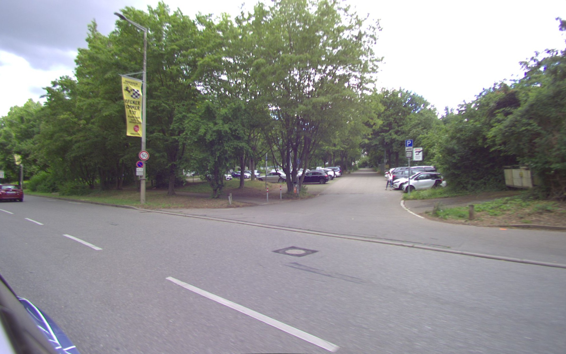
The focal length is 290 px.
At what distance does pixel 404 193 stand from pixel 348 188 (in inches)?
259

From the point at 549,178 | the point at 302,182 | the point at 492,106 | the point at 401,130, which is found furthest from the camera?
the point at 401,130

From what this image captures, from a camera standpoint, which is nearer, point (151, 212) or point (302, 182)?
point (151, 212)

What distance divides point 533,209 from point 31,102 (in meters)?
74.8

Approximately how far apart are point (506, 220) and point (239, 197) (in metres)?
17.0

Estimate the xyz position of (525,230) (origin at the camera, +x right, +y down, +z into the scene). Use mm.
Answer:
(6842, 1463, 8166)

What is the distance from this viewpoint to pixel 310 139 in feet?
72.3

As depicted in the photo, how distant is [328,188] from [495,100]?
52.9 feet

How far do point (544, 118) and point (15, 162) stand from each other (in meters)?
69.9

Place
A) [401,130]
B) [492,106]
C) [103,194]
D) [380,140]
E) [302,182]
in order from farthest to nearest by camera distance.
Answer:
[380,140]
[401,130]
[103,194]
[302,182]
[492,106]

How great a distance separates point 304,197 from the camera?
69.0ft

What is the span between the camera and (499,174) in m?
15.8

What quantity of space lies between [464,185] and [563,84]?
7620 mm

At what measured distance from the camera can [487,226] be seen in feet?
29.1

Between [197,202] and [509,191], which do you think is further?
[197,202]

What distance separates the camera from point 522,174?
13.7 metres

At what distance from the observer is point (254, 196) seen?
921 inches

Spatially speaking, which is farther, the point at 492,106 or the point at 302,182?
the point at 302,182

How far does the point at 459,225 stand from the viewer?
952 centimetres

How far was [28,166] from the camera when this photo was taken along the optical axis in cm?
5373

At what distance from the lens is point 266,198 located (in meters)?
22.0

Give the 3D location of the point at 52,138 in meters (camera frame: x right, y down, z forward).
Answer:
(-23.86, -3.83, 31.08)

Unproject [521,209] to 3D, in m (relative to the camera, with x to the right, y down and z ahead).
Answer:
(8.06, 1.07, 9.75)
